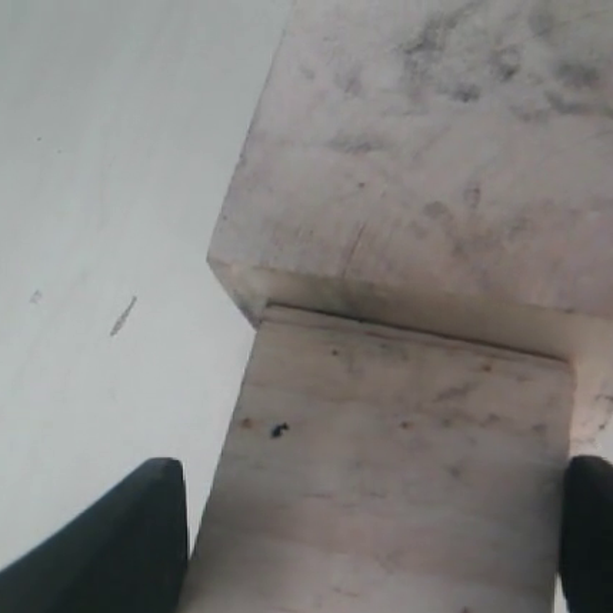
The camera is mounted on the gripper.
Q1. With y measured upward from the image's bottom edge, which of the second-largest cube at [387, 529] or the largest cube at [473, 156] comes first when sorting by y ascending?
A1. The second-largest cube.

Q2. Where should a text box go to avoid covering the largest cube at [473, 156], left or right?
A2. Left.

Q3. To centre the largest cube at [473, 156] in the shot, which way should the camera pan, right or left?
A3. Right.

